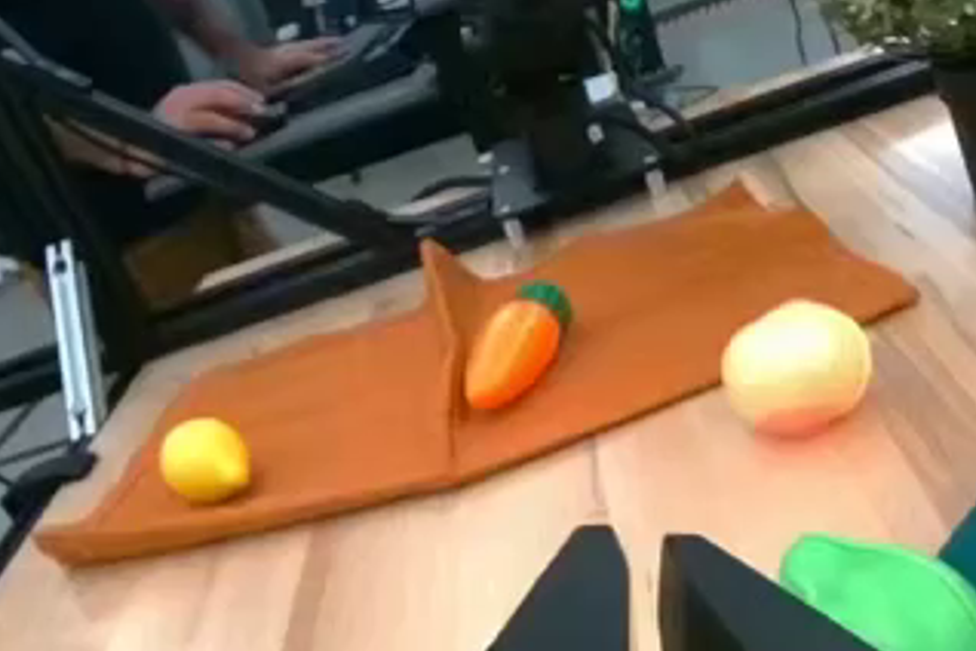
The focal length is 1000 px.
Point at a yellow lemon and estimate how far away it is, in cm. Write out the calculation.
Location: (204, 452)
Endpoints: (161, 460), (247, 460)
Apparent span = 247 - 161 = 86 px
Actual span ~ 4.5 cm
Distance from the camera = focal length * actual span / apparent span = 1000 * 4.5 / 86 = 52.3 cm
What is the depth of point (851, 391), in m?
0.391
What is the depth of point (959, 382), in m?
0.401
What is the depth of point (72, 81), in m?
0.698
